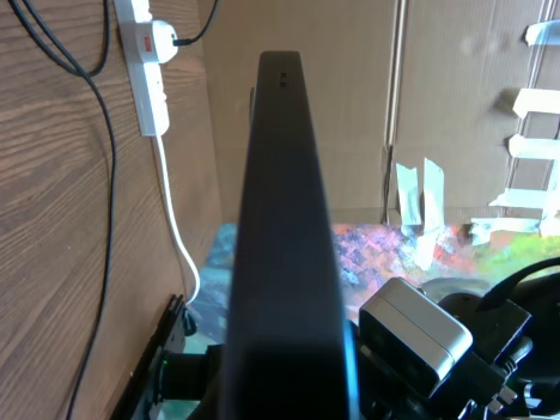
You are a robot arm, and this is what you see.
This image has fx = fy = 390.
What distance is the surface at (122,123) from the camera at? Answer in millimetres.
507 mm or so.
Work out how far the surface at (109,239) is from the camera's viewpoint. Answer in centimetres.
Around 47.0 cm.
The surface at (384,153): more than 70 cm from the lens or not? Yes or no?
yes
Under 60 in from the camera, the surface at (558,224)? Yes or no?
yes
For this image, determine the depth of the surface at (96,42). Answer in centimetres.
I'd estimate 44.4 cm.
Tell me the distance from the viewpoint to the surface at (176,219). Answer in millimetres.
704 mm or so.
